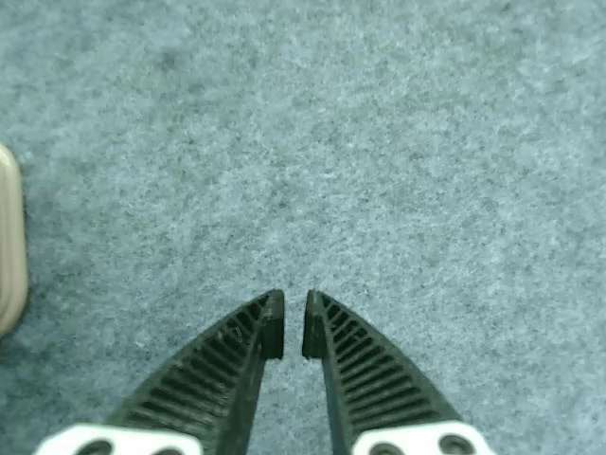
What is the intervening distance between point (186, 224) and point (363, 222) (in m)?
0.091

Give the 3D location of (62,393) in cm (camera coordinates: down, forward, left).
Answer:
(8.2, 20.7, 11.3)

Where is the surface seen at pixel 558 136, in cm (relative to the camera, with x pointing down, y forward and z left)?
(-4.7, 23.3, -14.0)

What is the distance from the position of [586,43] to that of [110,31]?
0.869 ft

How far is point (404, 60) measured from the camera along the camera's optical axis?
236 millimetres

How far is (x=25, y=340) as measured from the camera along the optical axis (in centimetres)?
21.2

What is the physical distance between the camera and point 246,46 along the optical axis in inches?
9.21

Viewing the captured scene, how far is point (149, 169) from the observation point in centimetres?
22.3

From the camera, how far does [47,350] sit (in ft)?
0.693

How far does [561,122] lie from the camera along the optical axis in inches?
9.21

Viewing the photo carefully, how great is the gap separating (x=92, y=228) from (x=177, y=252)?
0.145 ft

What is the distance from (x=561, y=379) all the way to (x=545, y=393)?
0.034 feet

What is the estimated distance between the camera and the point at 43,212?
0.719 feet

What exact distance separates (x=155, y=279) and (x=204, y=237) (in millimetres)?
32

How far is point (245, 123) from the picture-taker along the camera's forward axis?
22.8cm

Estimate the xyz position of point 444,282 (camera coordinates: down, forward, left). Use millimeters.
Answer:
(30, 220, -74)

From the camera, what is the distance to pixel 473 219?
0.225 meters

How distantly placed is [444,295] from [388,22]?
151 millimetres
